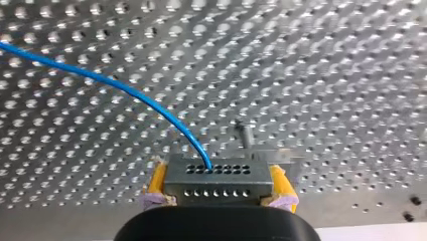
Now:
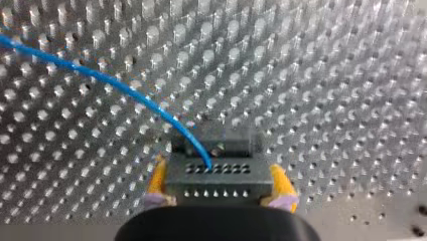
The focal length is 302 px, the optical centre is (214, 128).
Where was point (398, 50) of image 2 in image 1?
[407, 71]
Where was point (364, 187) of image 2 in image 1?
[366, 181]
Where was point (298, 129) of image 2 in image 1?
[315, 133]
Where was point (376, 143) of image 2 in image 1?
[380, 145]
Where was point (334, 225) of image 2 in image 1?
[339, 211]
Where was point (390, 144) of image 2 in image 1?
[392, 146]
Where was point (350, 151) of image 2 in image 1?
[359, 151]
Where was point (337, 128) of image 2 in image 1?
[349, 133]
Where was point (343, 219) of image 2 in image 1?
[347, 206]
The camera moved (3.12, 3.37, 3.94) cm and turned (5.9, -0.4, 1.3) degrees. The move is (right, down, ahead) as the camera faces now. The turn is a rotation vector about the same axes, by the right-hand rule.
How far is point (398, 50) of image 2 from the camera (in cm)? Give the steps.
Match in image 1: (407, 71)
Lens distortion: small
Corrected for the turn = (407, 71) rotated by (-5.9, 0.4, -1.3) degrees = (406, 98)
Shift in y = 98 - 50 = 48 px
Pixels from centre = 98 - 128 = -30 px
Depth = (focal length * move down - pixels from centre * move ahead) / shift = (302 * 3.37 - (-30) * 3.94) / 48 = (1017.74 - (-118.2)) / 48 = 1135.94 / 48 = 23.7 cm
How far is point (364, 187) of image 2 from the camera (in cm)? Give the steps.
Match in image 1: (366, 181)
Lens distortion: small
Corrected for the turn = (366, 181) rotated by (-5.9, 0.4, -1.3) degrees = (374, 210)
Shift in y = 210 - 187 = 23 px
Pixels from centre = 210 - 128 = 82 px
Depth = (focal length * move down - pixels from centre * move ahead) / shift = (302 * 3.37 - 82 * 3.94) / 23 = (1017.74 - 323.08) / 23 = 694.66 / 23 = 30.2 cm
